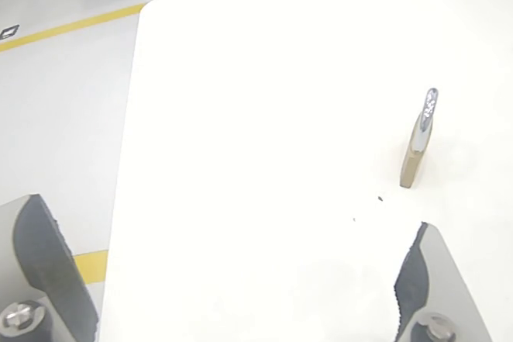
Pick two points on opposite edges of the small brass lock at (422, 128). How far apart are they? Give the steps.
Real span ≈ 6.9 cm
Edge pixels: (404, 188), (435, 88)
Apparent span = sqrt((435 - 404)^2 + (188 - 88)^2) = 105 px
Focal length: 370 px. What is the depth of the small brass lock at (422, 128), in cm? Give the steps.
Distance = focal length * real span / apparent span = 370 * 6.9 / 105 = 24.3 cm
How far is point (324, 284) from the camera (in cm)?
24.6
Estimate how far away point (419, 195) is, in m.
0.263
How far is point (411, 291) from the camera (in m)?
0.103
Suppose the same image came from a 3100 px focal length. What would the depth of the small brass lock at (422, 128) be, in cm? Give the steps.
Distance = focal length * real span / apparent span = 3100 * 6.9 / 105 = 203.7 cm
